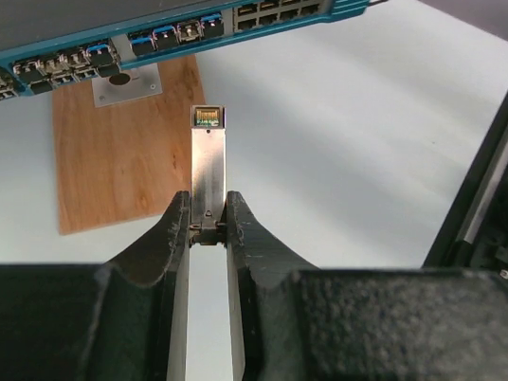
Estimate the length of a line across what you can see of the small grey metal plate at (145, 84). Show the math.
Real span ~ 9.6 cm
Edge pixels: (94, 92), (159, 78)
Apparent span = sqrt((159 - 94)**2 + (92 - 78)**2) = 66 px
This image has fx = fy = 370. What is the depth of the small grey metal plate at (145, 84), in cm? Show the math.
Distance from the camera = focal length * real span / apparent span = 370 * 9.6 / 66 = 53.8 cm
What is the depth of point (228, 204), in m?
0.128
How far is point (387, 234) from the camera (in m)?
0.465
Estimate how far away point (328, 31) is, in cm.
56.9
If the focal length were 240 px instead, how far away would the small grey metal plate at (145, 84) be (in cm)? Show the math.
Distance from the camera = focal length * real span / apparent span = 240 * 9.6 / 66 = 34.9 cm
